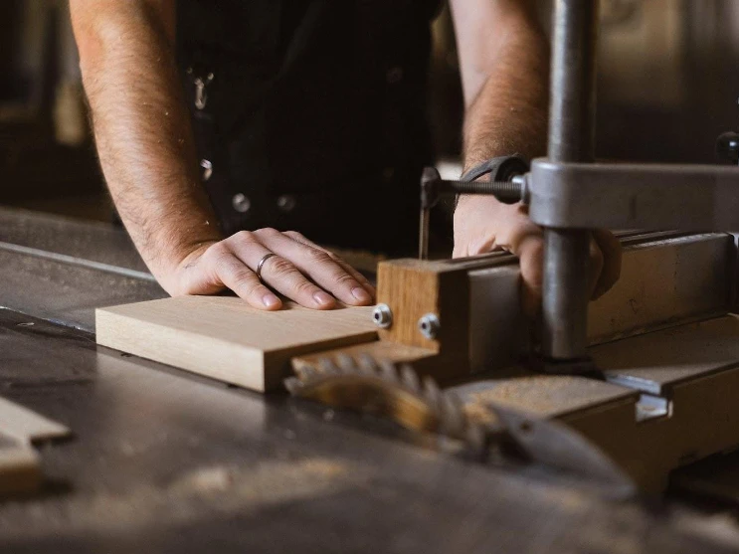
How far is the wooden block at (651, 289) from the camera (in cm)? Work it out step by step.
Edges: (589, 305), (729, 268)
Real size ≈ 12.7 cm
Size in pixels = √((729 - 589)² + (305 - 268)²) = 145 px
Focal length ≈ 2140 px
Distance = focal length · real size / size in pixels = 2140 · 12.7 / 145 = 187.4 cm
